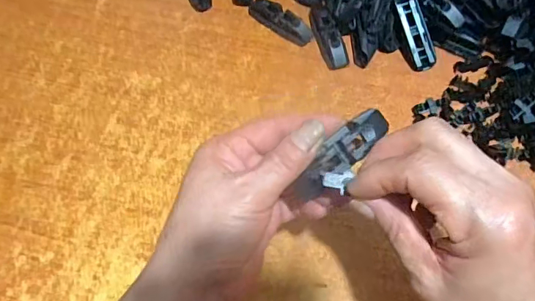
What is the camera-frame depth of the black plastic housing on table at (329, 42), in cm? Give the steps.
Edges: (316, 6), (340, 69)
Real span across the line of sight: about 6.3 cm
Span in the image = sqrt((340 - 316)^2 + (69 - 6)^2) = 67 px
Focal length: about 480 px
Distance = focal length * real span / span in the image = 480 * 6.3 / 67 = 45.1 cm
